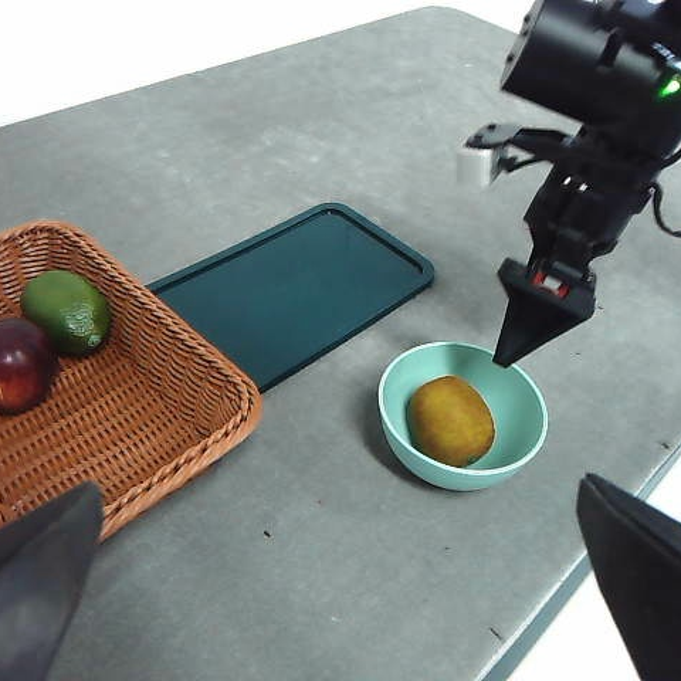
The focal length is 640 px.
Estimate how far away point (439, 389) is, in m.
0.481
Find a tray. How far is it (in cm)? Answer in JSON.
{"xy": [283, 297], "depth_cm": 60.0}
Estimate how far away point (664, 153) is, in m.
0.375
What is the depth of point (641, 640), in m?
0.101
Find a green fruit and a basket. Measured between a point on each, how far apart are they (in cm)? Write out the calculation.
Green fruit: pixel (58, 298), depth ≈ 49.0 cm
Basket: pixel (138, 414), depth ≈ 48.8 cm
Offset across the image ≈ 10.7 cm
Depth offset = 49.0 - 48.8 = 0.2 cm
Straight-line distance = sqrt(offset across the image^2 + depth offset^2) = sqrt(10.7^2 + 0.2^2) = 10.7 cm
